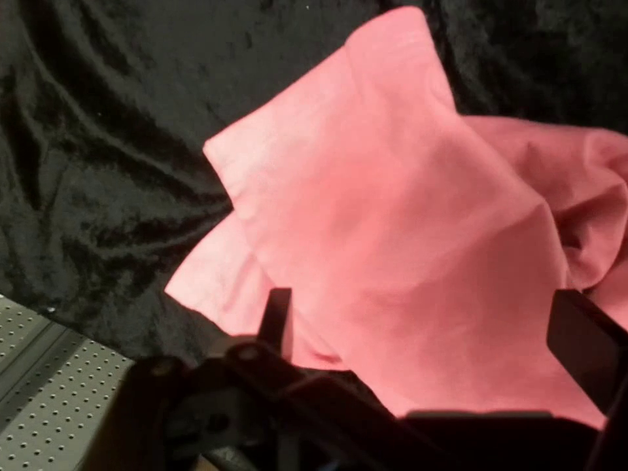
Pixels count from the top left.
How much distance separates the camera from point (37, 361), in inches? Around 37.2 inches
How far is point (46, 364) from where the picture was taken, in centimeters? Around 95.3 centimeters
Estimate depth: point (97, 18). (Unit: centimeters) Around 23.0 centimeters
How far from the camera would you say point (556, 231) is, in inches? Around 7.1 inches
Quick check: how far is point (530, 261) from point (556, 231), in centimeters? Around 1.5 centimeters
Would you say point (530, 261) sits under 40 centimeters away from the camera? Yes
